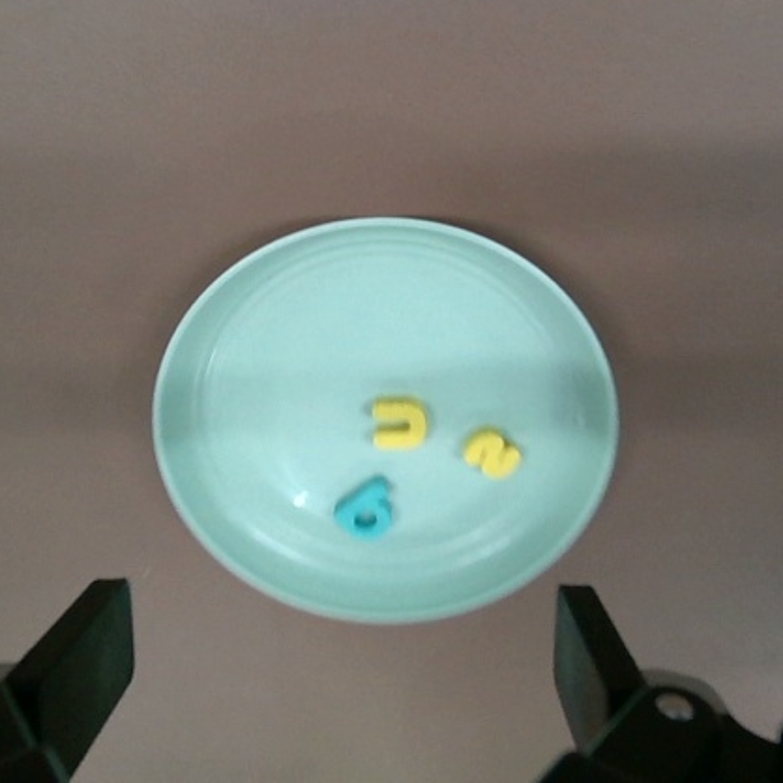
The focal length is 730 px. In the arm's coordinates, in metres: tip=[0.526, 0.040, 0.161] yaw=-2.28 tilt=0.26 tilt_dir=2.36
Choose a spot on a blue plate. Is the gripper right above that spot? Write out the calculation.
Blue plate: pixel (386, 409)
Spot straight below the gripper: (376, 337)
Gap right in the picture ≈ 0.004 m
Gap up in the picture ≈ -0.034 m
Picture right, in the arm's axes = (cos(yaw), sin(yaw)) = (cos(-2.28), sin(-2.28)) = (-0.651, -0.759)
Picture up, in the arm's axes = (-sin(yaw), cos(yaw)) = (0.759, -0.651)
Move = gap right × picture right + gap up × picture up = 0.004 × (-0.651, -0.759) + (-0.034) × (0.759, -0.651) = (-0.028, 0.019) m
New position = tip + move = (0.526, 0.040) + (-0.028, 0.019) = (0.498, 0.059) m
Length of the move = √((-0.028)² + 0.019²) = 0.034 m
Lined up (within 0.02 m)? 0.034 ≥ 0.02, so no
